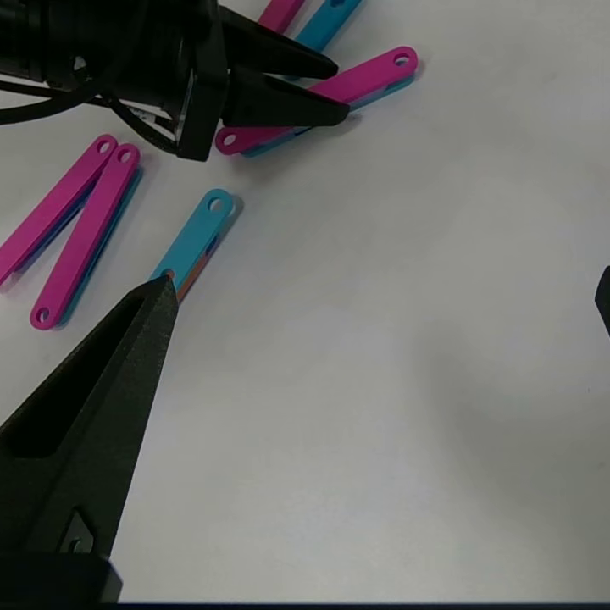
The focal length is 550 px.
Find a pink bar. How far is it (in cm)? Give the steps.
Pixel: (86, 238)
Edge pixels: (40, 328), (132, 146)
Size in pixels = √((132 − 40)² + (328 − 146)²) = 204 px
Real size ≈ 12.9 cm
Distance from the camera = focal length × real size ÷ size in pixels = 550 × 12.9 ÷ 204 = 34.8 cm
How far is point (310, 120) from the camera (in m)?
0.31
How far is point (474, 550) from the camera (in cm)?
23.9
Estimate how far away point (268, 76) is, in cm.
28.8
